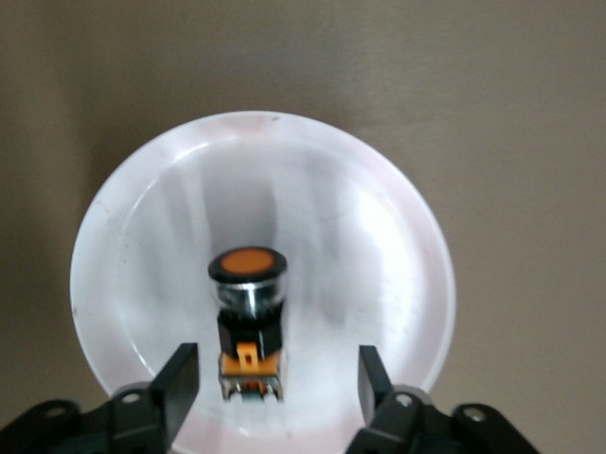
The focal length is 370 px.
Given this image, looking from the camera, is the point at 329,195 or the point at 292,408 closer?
the point at 329,195

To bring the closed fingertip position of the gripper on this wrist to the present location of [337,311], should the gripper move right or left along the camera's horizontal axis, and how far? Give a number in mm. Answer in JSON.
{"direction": "right", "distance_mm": 28}

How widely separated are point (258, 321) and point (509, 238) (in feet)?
0.43

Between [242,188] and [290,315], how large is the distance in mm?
71

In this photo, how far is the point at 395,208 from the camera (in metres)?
0.18

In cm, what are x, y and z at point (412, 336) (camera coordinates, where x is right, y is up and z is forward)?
(5.6, -5.6, 19.1)

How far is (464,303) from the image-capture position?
0.19 meters

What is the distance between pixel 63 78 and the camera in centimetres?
17.4

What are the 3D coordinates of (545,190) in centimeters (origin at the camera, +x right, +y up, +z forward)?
(11.9, 1.9, 18.0)

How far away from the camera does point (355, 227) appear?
7.21 inches

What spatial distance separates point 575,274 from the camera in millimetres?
189

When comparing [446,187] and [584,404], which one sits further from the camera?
[584,404]

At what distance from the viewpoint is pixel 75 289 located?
177 mm

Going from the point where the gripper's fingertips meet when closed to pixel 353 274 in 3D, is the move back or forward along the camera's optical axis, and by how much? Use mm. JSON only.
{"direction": "forward", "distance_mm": 25}

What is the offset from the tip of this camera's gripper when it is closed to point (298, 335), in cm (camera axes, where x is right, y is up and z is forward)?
(0.7, 0.3, 3.3)

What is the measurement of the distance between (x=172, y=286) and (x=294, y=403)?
94mm

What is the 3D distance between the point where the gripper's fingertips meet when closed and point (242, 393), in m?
0.03

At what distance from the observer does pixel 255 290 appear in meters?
0.15

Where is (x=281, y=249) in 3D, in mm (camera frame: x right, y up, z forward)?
(-12, -10, 187)

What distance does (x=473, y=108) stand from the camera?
6.81 inches

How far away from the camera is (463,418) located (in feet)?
0.33

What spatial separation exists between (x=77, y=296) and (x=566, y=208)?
0.25 m

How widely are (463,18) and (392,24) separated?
0.106 feet

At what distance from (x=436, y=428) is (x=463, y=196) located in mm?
114
